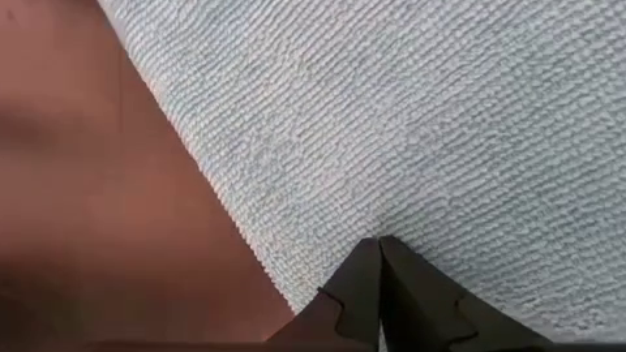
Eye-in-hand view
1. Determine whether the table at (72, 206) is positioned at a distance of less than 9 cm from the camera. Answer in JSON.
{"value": false}
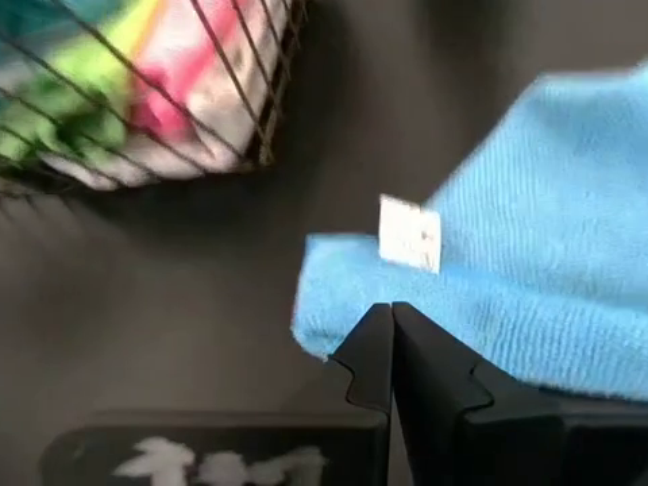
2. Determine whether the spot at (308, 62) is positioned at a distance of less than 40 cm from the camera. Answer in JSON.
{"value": true}
